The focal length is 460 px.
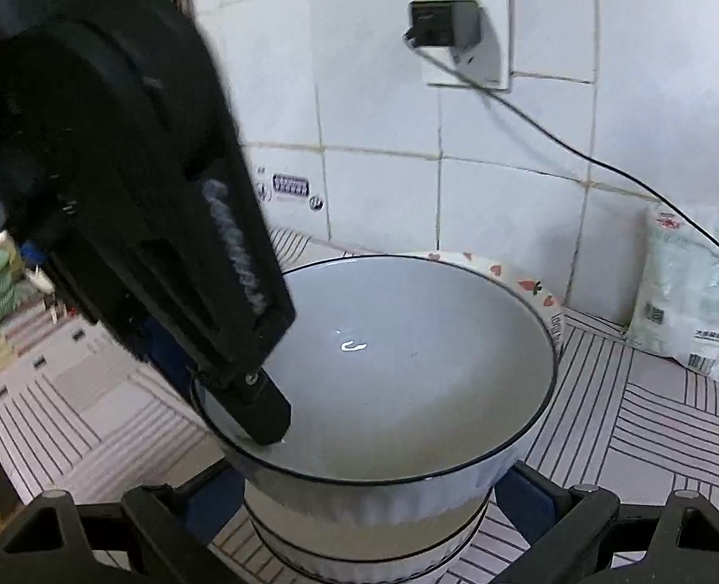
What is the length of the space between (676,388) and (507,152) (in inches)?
10.09

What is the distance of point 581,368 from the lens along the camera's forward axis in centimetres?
34.2

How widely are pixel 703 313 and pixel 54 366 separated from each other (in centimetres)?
59.1

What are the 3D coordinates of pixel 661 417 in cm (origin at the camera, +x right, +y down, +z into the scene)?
(22.9, 8.8, 28.6)

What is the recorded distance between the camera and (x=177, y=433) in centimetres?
31.2

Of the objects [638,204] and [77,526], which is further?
[638,204]

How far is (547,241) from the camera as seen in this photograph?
1.373ft

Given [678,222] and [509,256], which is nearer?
[678,222]

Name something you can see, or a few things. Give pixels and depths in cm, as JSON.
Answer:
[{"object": "wall socket", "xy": [494, 63], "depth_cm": 36.1}, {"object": "white bag", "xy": [695, 289], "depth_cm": 29.8}]

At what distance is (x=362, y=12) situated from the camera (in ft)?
1.34

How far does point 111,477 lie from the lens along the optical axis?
0.897 ft

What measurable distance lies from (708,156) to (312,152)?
0.42 m

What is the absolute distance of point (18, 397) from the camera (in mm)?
350

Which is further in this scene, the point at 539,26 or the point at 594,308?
the point at 594,308

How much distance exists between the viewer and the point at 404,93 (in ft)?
1.42

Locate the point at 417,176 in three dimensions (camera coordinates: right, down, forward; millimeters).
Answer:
(60, -121, 470)

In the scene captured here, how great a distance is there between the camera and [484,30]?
0.35 metres

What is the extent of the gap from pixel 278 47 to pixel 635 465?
1.762ft
